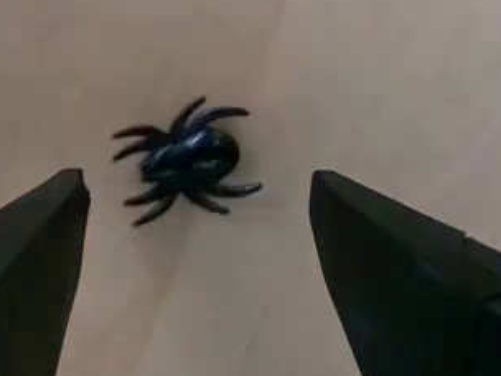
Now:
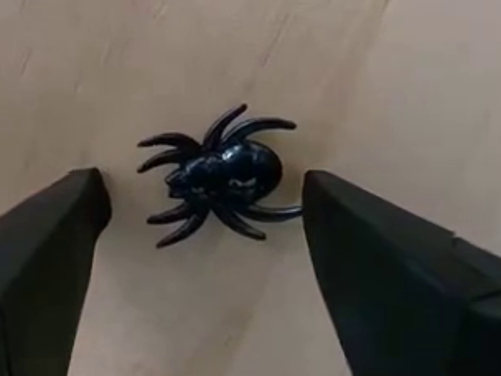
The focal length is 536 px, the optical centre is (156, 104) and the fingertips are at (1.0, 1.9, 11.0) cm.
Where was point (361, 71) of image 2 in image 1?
[272, 53]
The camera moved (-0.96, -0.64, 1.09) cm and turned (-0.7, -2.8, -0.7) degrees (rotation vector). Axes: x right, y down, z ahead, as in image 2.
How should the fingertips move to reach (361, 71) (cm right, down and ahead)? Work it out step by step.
Match in image 1: (272, 53)
Lens distortion: small
With the camera's turn undone = (272, 53) rotated by (0.7, 2.8, 0.7) degrees = (301, 47)
Shift in x = 301 − 361 = -60 px
Pixels from centre = 301 − 156 = 145 px
Depth = (focal length × move right − pixels from centre × move ahead) ÷ shift = (536 × (-0.96) − 145 × 1.09) ÷ (-60) = (-514.56 − 158.05) ÷ (-60) = -672.61 ÷ (-60) = 11.2 cm
Right of the camera = (x − centre x) × depth ÷ focal length = (361 − 156) × 11.2 ÷ 536 = 4.3 cm
Down from the camera = (y − centre y) × depth ÷ focal length = (71 − 104) × 11.2 ÷ 536 = -0.7 cm
Offset = (right, down, depth) − fingertips = (4.3, -0.7, 11.2) − (1.0, 1.9, 11.0) = (3.3, -2.6, 0.2) cm
Is that point where the fingertips would close? no
